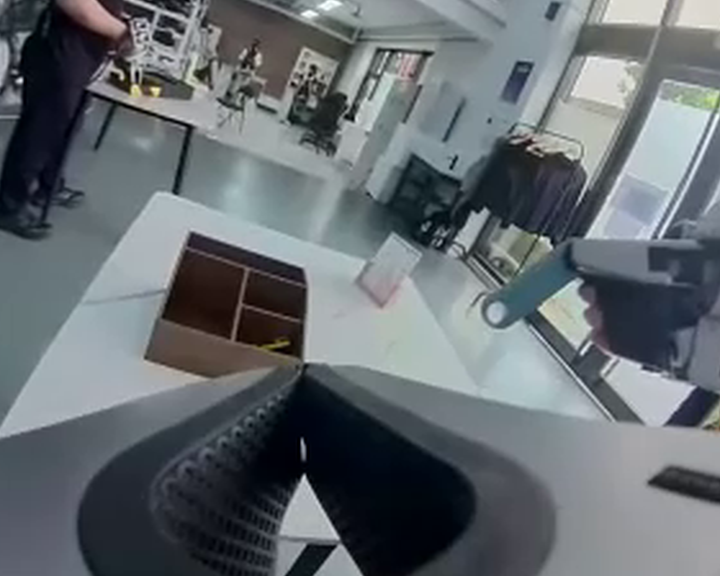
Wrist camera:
* **foreground pick, the spot at pixel <574, 83> vs the spot at pixel <546, 165>:** the spot at pixel <546, 165>
* **the spot at pixel <289, 78> z-depth:** 17.5 feet
* **camera proximity the spot at pixel <348, 27> vs the spot at pixel <361, 209>:** the spot at pixel <361, 209>
* **camera-to-spot at pixel <276, 14> distance:** 15.6 feet
* **line length the spot at pixel <574, 83> to the spot at pixel <361, 209>:** 8.5 feet
* **sensor-to-spot at pixel <430, 99> distance:** 14.3 feet
* **real distance the spot at pixel <348, 27> to the spot at pixel <289, 78>:** 4.2 feet
* **d(the spot at pixel <430, 99>, the spot at pixel <276, 14>):** 9.2 feet
